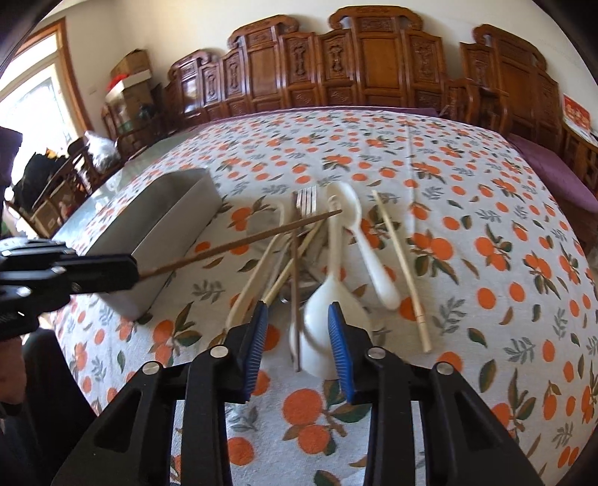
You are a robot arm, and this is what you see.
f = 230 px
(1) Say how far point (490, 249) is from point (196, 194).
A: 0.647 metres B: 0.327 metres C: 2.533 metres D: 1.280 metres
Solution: B
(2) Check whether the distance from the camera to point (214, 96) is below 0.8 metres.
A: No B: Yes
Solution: A
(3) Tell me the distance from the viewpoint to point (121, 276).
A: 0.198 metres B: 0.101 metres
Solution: B
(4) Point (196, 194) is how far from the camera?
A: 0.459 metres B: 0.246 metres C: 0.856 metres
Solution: B
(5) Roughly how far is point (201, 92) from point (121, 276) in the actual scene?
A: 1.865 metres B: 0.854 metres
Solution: A
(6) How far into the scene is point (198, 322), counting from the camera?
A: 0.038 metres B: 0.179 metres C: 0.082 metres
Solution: B
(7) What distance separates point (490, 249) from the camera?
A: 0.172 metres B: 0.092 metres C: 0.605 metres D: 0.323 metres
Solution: A
